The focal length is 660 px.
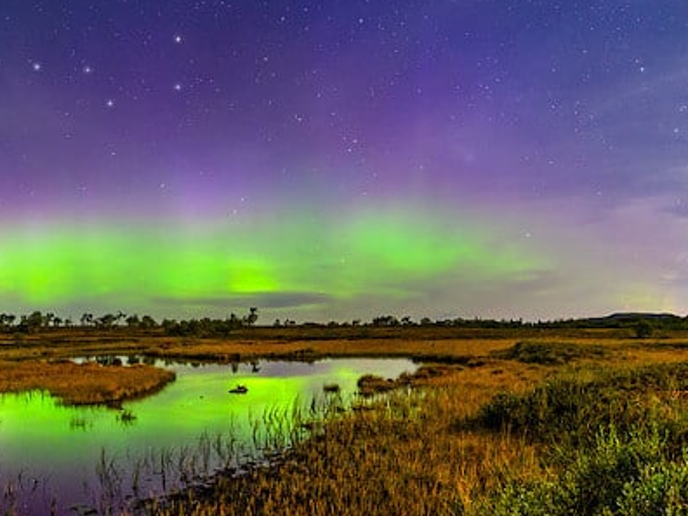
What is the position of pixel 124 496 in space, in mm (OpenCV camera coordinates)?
(-4121, 4568, 11788)

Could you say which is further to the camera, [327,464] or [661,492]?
[327,464]

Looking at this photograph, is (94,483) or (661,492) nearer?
(661,492)

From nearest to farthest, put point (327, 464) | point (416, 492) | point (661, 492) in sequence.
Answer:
point (661, 492) → point (416, 492) → point (327, 464)

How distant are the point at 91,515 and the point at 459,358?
141 feet

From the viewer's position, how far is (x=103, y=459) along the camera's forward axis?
1476 cm

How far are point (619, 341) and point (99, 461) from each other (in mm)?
70842

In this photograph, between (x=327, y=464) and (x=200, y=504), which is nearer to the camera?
(x=200, y=504)

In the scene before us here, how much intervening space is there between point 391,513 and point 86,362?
45261mm

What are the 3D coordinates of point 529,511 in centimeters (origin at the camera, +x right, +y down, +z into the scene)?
(231, 328, 797)

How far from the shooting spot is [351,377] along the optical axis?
38.7 meters

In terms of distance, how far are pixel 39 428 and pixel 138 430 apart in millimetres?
3009

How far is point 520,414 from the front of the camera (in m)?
17.9

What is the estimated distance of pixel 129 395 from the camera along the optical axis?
92.3 feet

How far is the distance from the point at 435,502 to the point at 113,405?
17.9 metres

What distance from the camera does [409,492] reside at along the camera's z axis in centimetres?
1093

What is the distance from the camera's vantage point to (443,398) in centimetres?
2339

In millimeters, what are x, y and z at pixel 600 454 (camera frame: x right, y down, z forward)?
(3589, 2866, 9028)

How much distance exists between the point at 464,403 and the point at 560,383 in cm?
316

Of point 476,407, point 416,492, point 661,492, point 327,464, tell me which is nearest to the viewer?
point 661,492

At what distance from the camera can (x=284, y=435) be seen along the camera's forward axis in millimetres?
17891

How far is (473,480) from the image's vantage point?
1124 centimetres

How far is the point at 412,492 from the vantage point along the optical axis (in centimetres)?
1084
